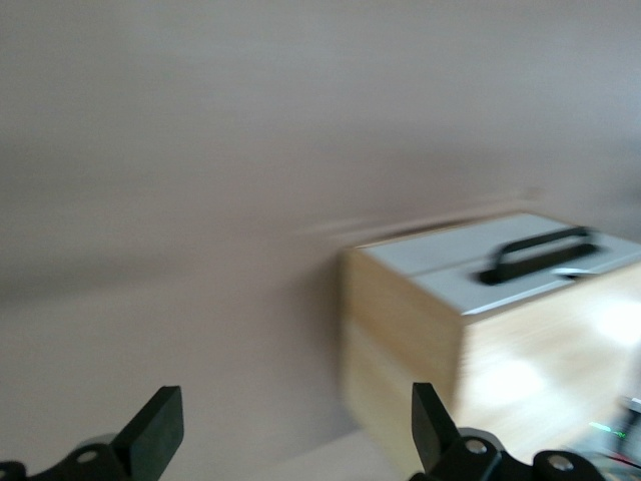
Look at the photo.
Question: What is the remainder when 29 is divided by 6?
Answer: The remainder is 5.

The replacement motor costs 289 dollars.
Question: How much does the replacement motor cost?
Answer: 289 dollars

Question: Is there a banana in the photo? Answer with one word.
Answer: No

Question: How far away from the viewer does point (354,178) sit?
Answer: 0.466 m

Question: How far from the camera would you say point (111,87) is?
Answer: 0.325 m

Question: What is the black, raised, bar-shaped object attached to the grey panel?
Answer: It is a handle.

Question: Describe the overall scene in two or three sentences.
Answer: A wooden box with a grey top and a black handle sits on the right side of a slightly blurry view. Two black gripper fingers reach in from the bottom edge, and the background is a plain pale surface. A small green light and some thin coloured lines show near the lower right corner.

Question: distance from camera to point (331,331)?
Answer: 0.530 m

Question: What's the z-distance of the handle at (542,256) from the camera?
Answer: 0.420 m

